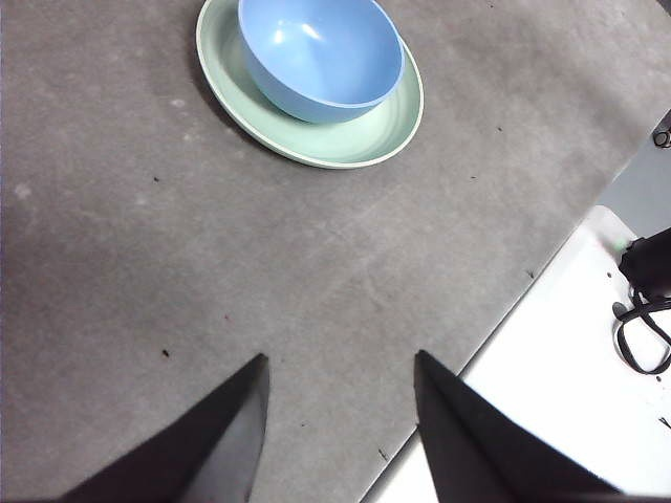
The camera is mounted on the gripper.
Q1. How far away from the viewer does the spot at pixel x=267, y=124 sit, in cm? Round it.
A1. ~38cm

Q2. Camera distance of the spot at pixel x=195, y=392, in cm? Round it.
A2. ~30cm

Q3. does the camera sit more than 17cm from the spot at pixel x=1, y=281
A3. Yep

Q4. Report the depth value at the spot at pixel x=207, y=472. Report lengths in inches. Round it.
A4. ~3in

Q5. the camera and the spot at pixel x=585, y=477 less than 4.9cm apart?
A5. Nope

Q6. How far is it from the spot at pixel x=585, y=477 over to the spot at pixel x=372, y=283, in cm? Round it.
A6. ~30cm

